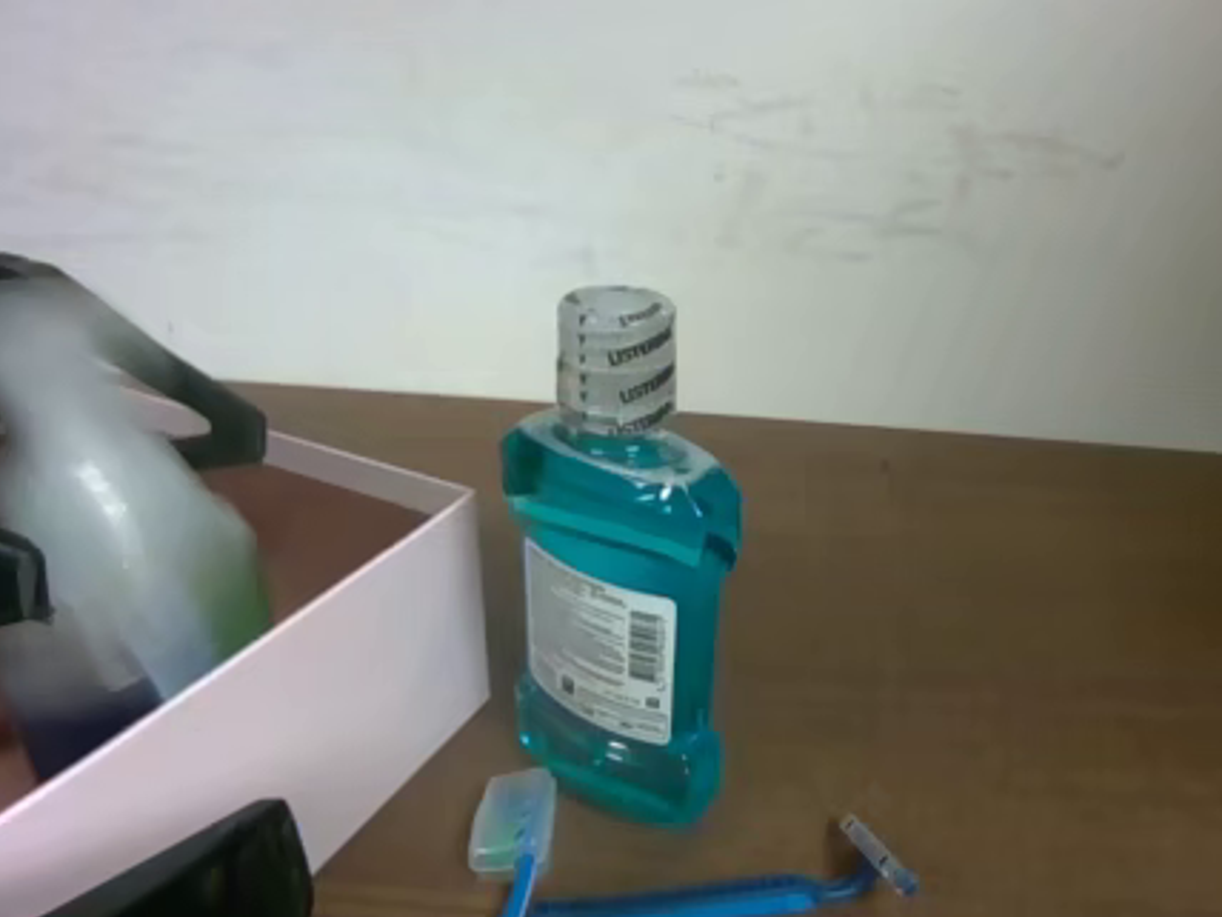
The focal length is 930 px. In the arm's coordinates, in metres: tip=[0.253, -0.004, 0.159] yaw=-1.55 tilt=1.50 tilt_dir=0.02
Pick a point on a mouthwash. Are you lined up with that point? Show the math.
Mouthwash: at (623, 498)
Spot straight below the gripper: below the picture
Offset right in the picture ≈ -0.032 m
Offset up in the picture ≈ 0.157 m
Picture right, in the arm's axes = (cos(yaw), sin(yaw)) = (cos(-1.55), sin(-1.55)) = (0.021, -1.000)
Picture up, in the arm's axes = (-sin(yaw), cos(yaw)) = (1.000, 0.021)
Move = offset right * picture right + offset up * picture up = -0.032 * (0.021, -1.000) + 0.157 * (1.000, 0.021) = (0.156, 0.035) m
Target = tip + move = (0.253, -0.004) + (0.156, 0.035) = (0.409, 0.031) m
Length of the move = sqrt(0.156^2 + 0.035^2) = 0.160 m
Lined up (within 0.02 m)? 0.160 >= 0.02, so no
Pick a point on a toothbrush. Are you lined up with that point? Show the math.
Toothbrush: at (515, 818)
Spot straight below the gripper: below the picture
Offset right in the picture ≈ -0.064 m
Offset up in the picture ≈ 0.149 m
Picture right, in the arm's axes = (cos(yaw), sin(yaw)) = (cos(-1.55), sin(-1.55)) = (0.021, -1.000)
Picture up, in the arm's axes = (-sin(yaw), cos(yaw)) = (1.000, 0.021)
Move = offset right * picture right + offset up * picture up = -0.064 * (0.021, -1.000) + 0.149 * (1.000, 0.021) = (0.148, 0.067) m
Target = tip + move = (0.253, -0.004) + (0.148, 0.067) = (0.401, 0.063) m
Length of the move = sqrt(0.148^2 + 0.067^2) = 0.162 m
Lined up (within 0.02 m)? 0.162 >= 0.02, so no
